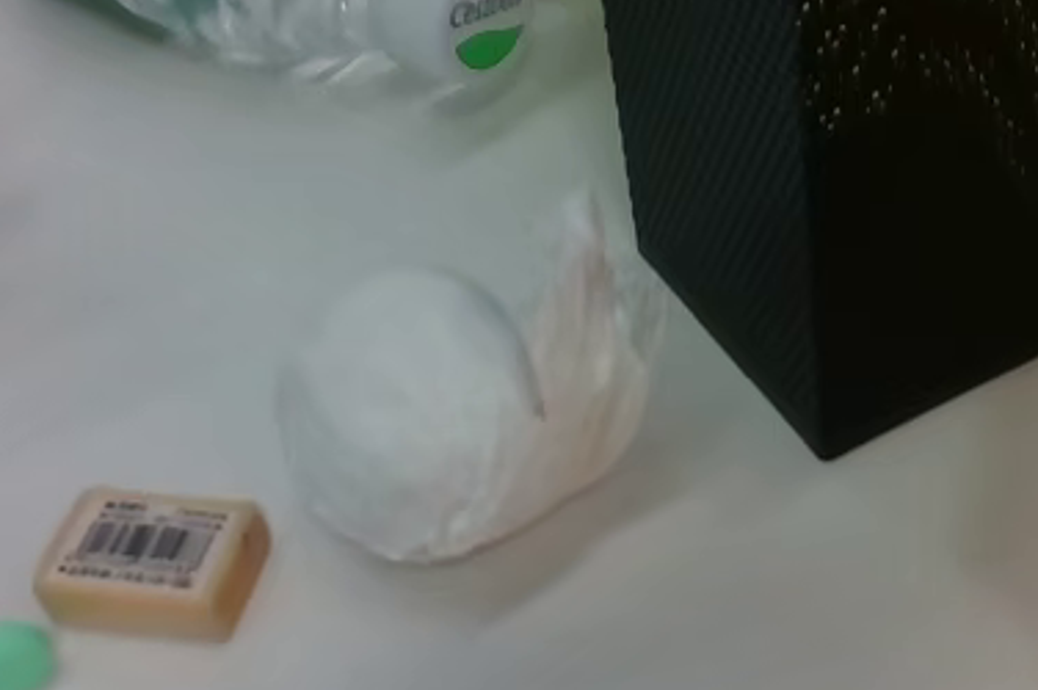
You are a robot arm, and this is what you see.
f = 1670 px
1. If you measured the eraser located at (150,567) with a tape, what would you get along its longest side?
3.5 cm
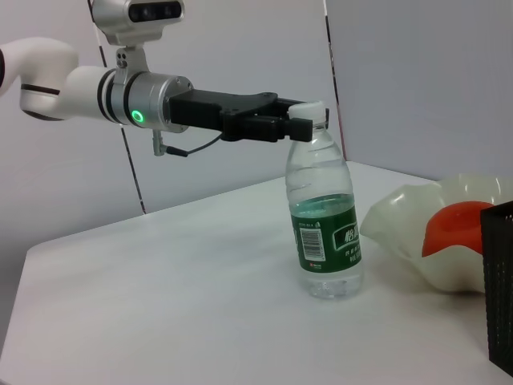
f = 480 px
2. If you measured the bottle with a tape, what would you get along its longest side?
17.7 cm
